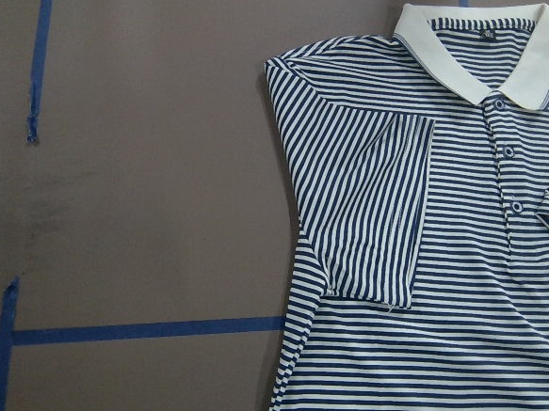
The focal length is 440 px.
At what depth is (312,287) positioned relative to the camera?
0.332 m

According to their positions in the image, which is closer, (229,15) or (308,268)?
(308,268)

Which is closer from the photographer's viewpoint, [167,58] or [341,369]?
[341,369]

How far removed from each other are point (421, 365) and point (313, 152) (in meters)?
0.185

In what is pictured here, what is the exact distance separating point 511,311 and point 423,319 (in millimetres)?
74

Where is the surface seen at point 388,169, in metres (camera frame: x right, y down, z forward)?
(0.097, -0.030, 0.372)

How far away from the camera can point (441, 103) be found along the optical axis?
0.403 m

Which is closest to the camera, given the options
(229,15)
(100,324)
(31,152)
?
(100,324)

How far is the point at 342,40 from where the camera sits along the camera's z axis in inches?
15.98

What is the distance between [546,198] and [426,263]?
13.2 centimetres

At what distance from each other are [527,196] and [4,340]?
1.388 feet

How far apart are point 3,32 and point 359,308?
373mm

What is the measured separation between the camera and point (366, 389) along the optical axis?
31.4 centimetres

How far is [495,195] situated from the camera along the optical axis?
376 mm

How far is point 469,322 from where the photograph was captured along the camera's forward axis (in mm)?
336

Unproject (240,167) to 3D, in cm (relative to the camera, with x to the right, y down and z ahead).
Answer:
(-2.8, -3.1, 36.1)

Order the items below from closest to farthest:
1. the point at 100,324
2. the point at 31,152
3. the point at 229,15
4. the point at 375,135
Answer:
the point at 100,324, the point at 31,152, the point at 375,135, the point at 229,15

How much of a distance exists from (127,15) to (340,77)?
19.8cm

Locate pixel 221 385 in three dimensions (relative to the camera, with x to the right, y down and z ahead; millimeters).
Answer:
(-37, 126, 307)

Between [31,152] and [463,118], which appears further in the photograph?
[463,118]

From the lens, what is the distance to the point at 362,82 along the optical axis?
1.306 ft

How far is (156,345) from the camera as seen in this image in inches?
12.21

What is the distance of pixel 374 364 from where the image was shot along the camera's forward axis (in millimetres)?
319
